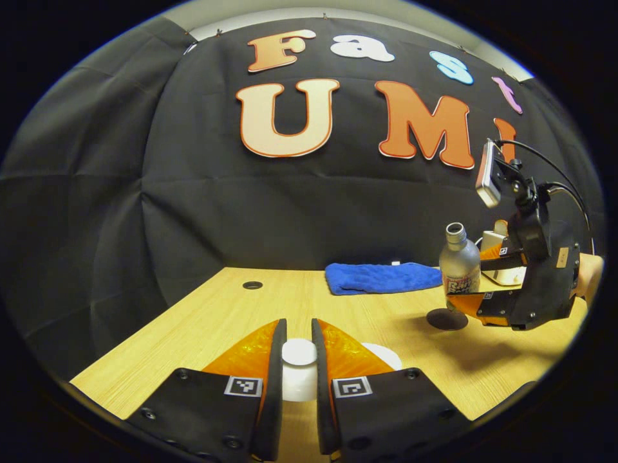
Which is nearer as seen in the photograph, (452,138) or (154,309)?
(452,138)

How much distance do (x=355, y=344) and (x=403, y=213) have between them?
0.585 meters

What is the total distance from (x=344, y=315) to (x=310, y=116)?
61.8cm

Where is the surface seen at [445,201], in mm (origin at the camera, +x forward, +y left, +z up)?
(570, -456, 115)

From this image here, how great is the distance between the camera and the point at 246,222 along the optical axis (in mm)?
620

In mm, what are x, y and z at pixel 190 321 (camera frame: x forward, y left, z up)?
(324, 234, -205)

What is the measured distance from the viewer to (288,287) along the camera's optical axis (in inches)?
21.11

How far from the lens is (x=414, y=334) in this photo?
11.64 inches

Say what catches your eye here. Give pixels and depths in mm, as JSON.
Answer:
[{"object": "bottle", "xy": [458, 265], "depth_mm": 224}, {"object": "wooden table", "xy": [217, 321], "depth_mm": 343}, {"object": "folded blue cloth", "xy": [382, 278], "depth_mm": 531}, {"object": "white teacup lid", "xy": [299, 351], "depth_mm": 93}, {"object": "dark round coaster", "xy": [445, 318], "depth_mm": 323}]

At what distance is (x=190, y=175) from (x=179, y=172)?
0.135 feet

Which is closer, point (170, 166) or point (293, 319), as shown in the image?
point (293, 319)

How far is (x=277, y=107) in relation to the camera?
1.775 ft

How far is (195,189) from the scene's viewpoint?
57.9cm

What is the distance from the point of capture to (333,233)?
0.637 meters

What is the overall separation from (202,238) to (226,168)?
27.2 centimetres

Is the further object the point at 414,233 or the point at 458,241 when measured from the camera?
the point at 414,233

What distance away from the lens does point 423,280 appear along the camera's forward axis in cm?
49.4

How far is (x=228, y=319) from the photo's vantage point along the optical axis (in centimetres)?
35.6
